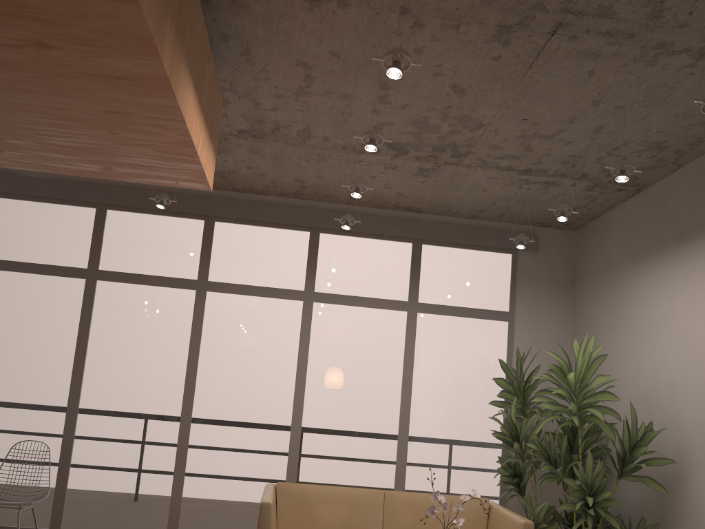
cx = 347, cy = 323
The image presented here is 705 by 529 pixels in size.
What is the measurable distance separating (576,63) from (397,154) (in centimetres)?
165

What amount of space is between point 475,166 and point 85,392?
13.0 ft

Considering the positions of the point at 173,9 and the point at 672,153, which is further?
the point at 672,153

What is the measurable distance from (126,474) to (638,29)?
511 cm

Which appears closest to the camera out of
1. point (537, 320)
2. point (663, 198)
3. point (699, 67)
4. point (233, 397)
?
point (699, 67)

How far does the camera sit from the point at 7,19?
205cm

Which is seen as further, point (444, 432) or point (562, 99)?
point (444, 432)

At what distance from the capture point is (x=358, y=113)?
13.5ft

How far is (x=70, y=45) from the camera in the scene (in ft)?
7.11

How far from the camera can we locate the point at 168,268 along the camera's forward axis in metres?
5.78

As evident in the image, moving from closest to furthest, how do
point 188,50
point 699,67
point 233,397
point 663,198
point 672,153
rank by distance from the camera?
1. point 188,50
2. point 699,67
3. point 672,153
4. point 663,198
5. point 233,397

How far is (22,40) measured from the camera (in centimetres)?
216

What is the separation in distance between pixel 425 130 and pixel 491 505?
110 inches

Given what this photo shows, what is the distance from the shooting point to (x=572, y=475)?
4.67 metres

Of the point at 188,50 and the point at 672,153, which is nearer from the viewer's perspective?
the point at 188,50

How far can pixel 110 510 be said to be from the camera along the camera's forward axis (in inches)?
215

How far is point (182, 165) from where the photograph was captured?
10.6 feet

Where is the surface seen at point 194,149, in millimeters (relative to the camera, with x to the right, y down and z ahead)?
(-757, -861, 2999)

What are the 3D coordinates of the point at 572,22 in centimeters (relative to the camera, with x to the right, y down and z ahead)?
(111, -149, 300)

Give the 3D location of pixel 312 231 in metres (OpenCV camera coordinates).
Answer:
(-0.35, -0.90, 5.94)

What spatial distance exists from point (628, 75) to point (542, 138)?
884 mm

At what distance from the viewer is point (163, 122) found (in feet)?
8.98

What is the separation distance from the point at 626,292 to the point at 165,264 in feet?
13.6
